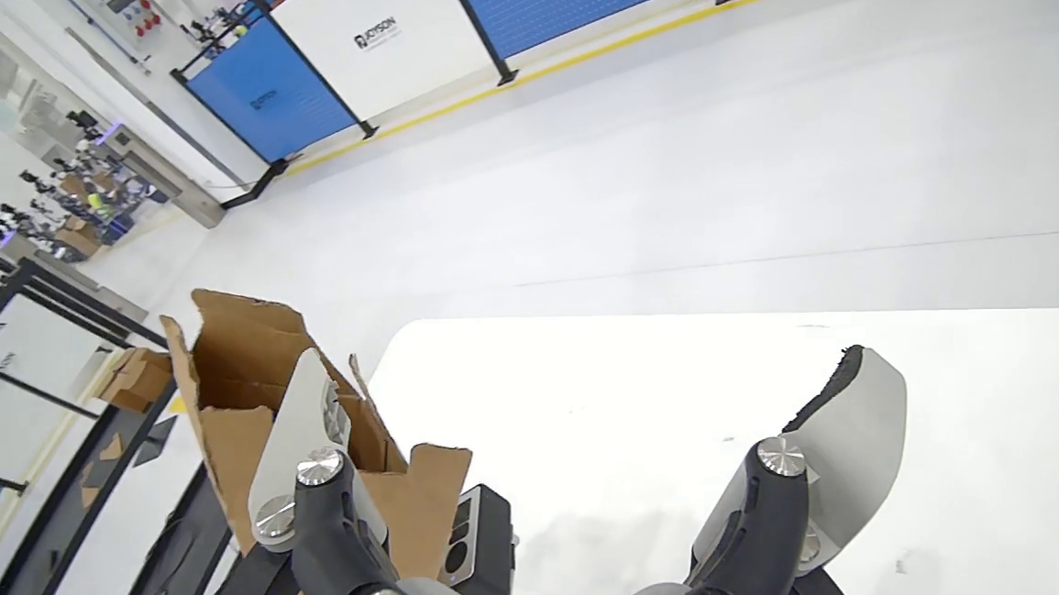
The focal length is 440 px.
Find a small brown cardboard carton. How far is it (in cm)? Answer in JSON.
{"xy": [140, 373], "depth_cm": 104.6}
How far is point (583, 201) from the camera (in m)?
1.833
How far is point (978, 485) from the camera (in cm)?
31.6
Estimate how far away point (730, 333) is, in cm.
49.2
